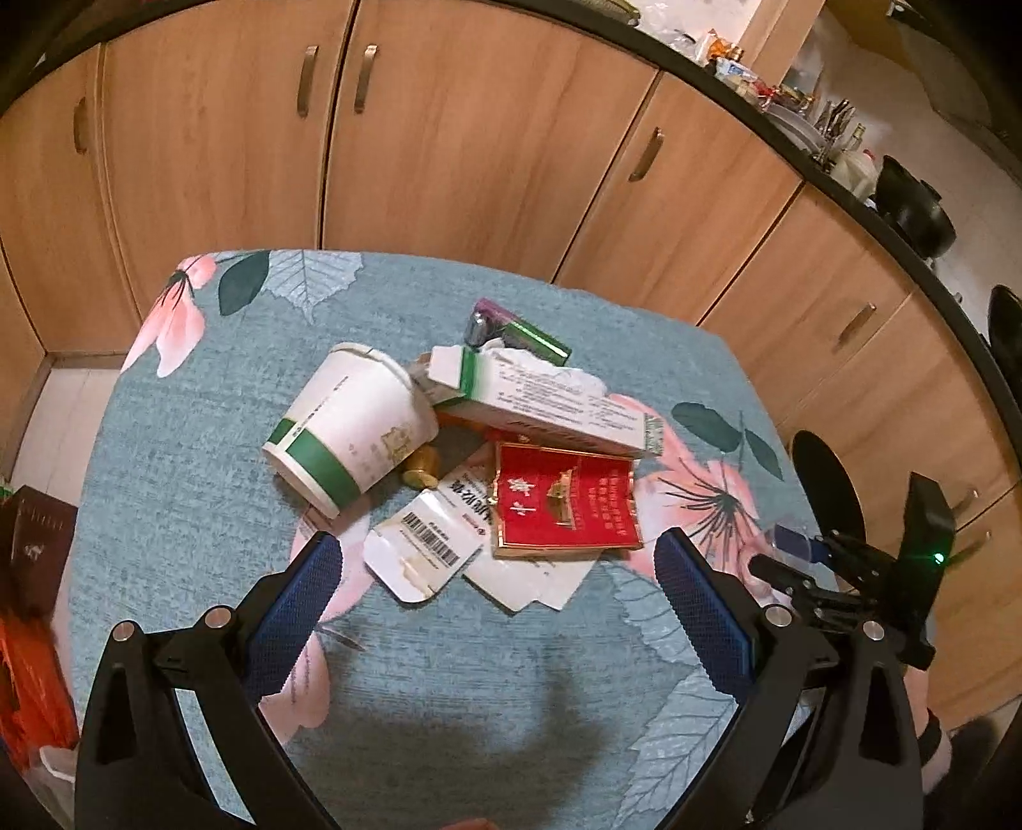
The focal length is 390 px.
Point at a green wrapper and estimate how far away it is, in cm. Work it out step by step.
Pixel: (518, 332)
Edges: (469, 318), (564, 366)
Size in pixels = sqrt((564 - 469)^2 + (366 - 318)^2) = 106 px
Real size: about 7.9 cm
Distance = focal length * real size / size in pixels = 390 * 7.9 / 106 = 29.1 cm
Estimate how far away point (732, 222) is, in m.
0.602
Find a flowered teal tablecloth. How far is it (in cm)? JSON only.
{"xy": [192, 447], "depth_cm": 18.3}
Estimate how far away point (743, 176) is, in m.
0.508
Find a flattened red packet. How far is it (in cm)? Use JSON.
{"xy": [563, 505], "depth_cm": 23.0}
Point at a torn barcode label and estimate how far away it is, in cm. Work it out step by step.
Pixel: (428, 543)
Edges: (414, 499), (462, 566)
Size in pixels = sqrt((462 - 414)^2 + (566 - 499)^2) = 82 px
Real size: about 4.6 cm
Distance = focal length * real size / size in pixels = 390 * 4.6 / 82 = 21.9 cm
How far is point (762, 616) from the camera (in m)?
0.062
